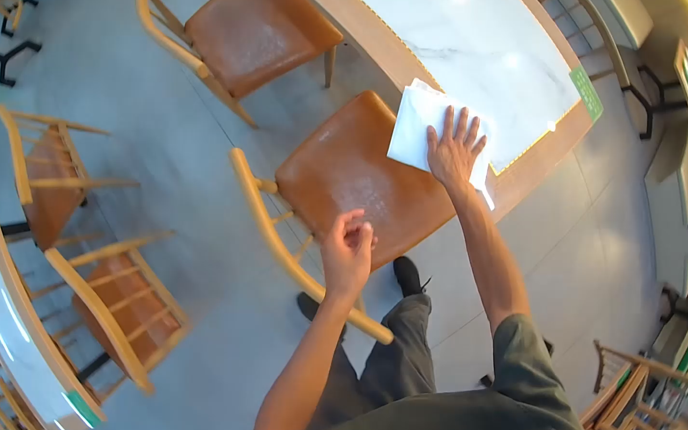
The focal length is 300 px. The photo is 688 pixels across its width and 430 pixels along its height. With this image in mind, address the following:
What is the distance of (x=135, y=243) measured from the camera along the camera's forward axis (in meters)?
0.851

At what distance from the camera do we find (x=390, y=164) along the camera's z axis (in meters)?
0.809

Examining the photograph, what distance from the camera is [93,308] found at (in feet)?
1.652

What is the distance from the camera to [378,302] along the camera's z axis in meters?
1.154

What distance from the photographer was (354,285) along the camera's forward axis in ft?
1.291

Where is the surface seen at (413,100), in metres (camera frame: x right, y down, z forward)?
(0.135, -0.216, 0.522)

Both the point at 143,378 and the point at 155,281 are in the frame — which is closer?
the point at 143,378

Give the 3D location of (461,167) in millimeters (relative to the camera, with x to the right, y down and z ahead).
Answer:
(212, -87, 500)

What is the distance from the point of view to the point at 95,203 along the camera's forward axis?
1.161 m

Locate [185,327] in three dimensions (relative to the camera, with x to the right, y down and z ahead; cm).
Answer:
(-55.1, 39.6, 87.9)

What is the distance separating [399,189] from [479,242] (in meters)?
0.439

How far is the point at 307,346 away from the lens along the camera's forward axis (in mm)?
358

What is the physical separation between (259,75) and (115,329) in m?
0.806

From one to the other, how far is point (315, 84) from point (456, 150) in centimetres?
95.4

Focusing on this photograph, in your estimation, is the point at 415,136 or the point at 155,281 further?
the point at 155,281

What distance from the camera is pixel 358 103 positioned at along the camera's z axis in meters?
0.817

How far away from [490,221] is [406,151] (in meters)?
0.201

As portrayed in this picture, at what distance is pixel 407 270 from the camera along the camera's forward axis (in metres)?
1.288

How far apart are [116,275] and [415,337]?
0.976 meters

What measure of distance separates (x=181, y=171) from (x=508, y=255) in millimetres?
1305

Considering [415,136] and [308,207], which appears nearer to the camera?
[415,136]
